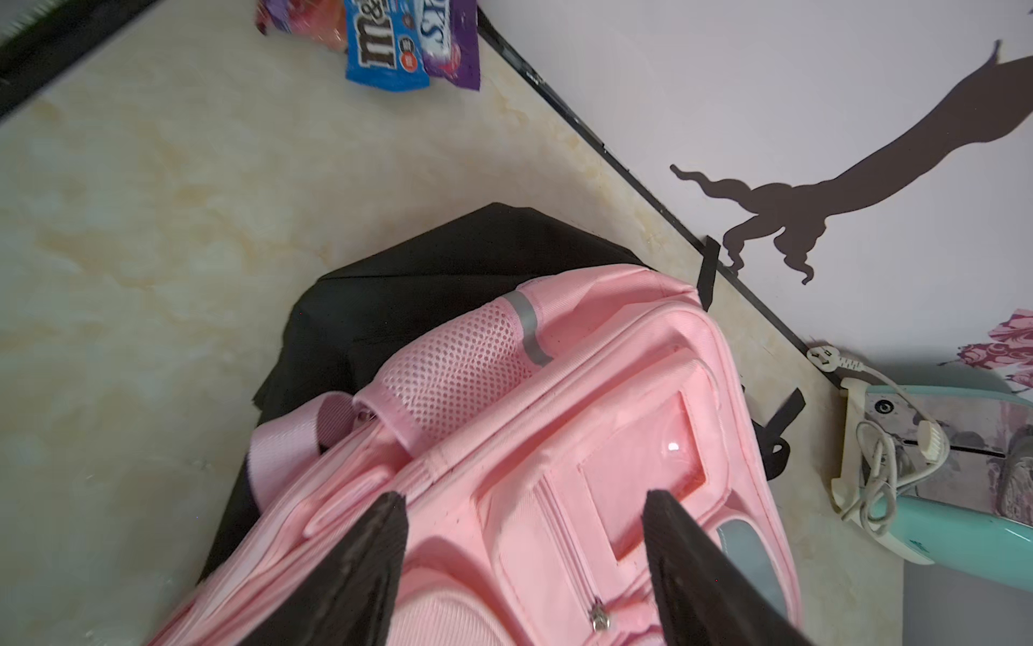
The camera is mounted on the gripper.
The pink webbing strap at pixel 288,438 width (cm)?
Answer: Approx. 2.5 centimetres
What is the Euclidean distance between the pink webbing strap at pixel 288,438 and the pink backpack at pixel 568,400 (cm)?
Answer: Approx. 12.5 centimetres
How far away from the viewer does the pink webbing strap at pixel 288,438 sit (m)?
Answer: Approx. 0.155 metres
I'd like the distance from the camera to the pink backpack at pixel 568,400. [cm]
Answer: Approx. 17.6 centimetres
